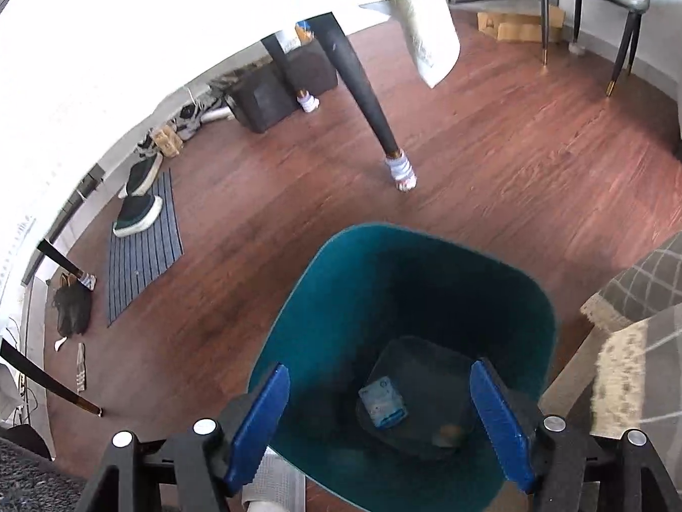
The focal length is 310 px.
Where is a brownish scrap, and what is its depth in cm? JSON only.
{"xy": [451, 438], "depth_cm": 42.4}
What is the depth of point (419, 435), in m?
0.432
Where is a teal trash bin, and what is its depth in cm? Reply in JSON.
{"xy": [330, 304], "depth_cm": 33.1}
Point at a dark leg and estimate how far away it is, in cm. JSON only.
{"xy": [365, 98], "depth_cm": 46.8}
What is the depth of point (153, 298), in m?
0.687
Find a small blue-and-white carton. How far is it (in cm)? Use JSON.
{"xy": [383, 401], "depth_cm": 45.7}
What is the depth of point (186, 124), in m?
1.038
